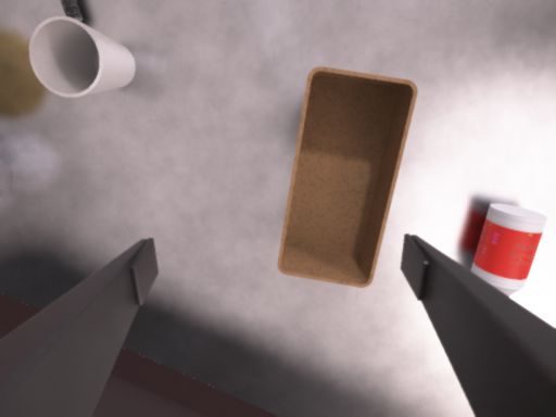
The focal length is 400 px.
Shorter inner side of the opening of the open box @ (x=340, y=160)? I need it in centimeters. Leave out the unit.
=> 9.3
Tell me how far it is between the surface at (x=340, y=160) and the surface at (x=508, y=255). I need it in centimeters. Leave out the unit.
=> 20.5
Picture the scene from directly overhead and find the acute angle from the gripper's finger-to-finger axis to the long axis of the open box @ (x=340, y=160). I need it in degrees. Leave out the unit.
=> 81
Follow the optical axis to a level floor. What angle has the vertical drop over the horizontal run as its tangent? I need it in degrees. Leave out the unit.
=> 74
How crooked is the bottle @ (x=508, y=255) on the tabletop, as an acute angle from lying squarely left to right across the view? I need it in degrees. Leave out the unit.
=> 83
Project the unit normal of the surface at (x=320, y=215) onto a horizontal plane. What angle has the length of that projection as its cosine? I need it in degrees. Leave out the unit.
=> 90
